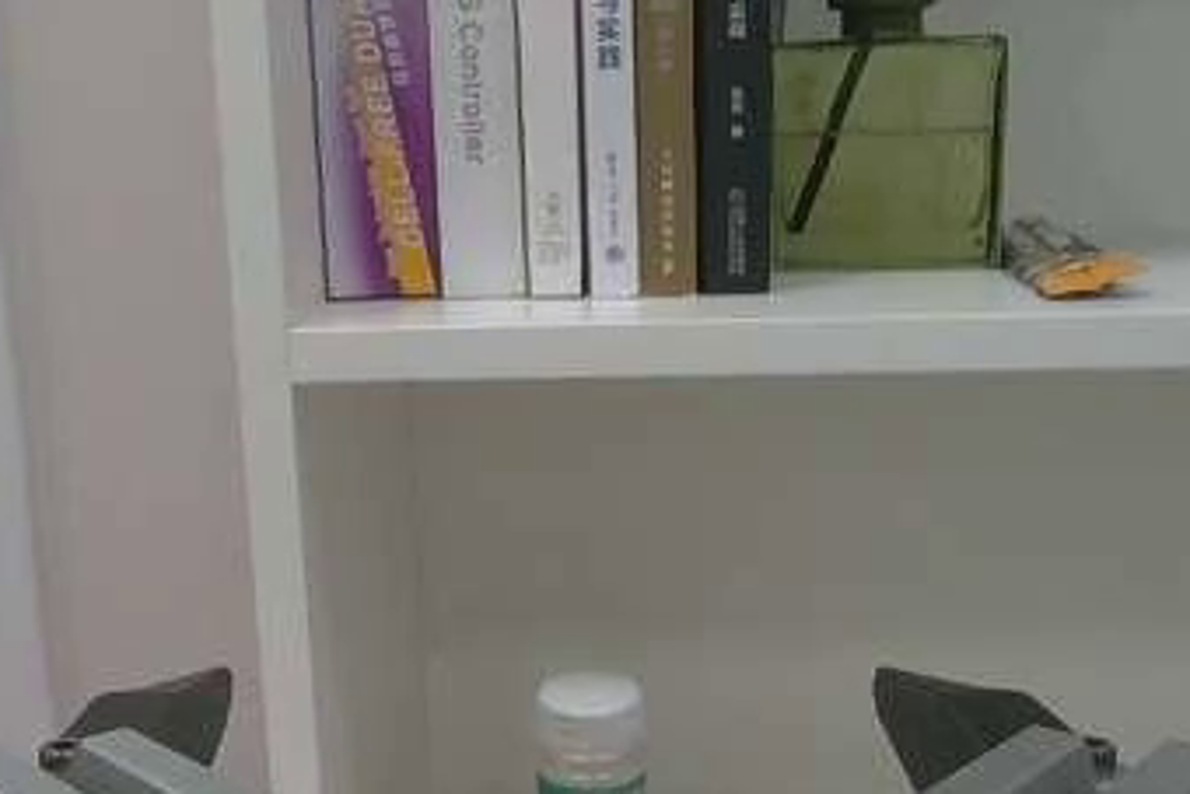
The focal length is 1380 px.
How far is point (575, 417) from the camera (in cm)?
69.4
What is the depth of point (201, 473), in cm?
72.9
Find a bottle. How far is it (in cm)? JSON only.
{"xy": [586, 711], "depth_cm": 49.2}
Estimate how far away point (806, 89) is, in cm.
53.0
